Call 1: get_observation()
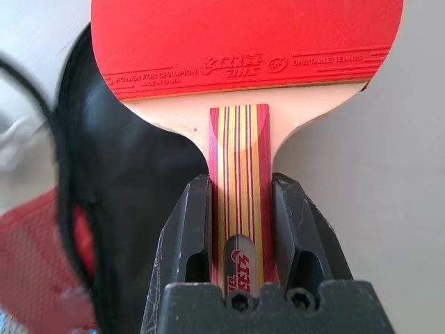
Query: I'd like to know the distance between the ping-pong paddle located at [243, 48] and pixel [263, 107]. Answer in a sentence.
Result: That's roughly 0.028 m.
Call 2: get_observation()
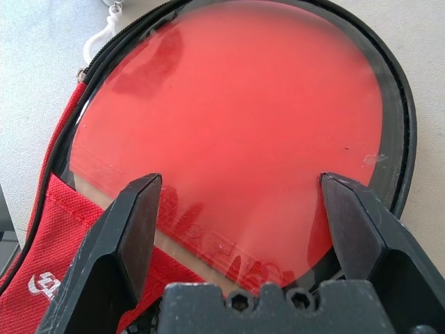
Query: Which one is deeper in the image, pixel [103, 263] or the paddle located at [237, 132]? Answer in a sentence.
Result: I'd go with the paddle located at [237, 132].
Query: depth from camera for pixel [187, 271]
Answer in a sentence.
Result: Its depth is about 0.121 m.
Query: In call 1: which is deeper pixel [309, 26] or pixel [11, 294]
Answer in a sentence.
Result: Pixel [11, 294] is the more distant one.
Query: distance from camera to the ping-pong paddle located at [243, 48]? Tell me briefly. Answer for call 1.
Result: Looks like 0.119 m.
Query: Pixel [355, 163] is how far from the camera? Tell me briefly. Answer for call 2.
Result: Close to 0.133 m.
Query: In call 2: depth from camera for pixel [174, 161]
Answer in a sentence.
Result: Its depth is about 0.140 m.
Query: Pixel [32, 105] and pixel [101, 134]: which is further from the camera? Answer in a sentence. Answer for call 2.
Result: Pixel [32, 105] is farther.
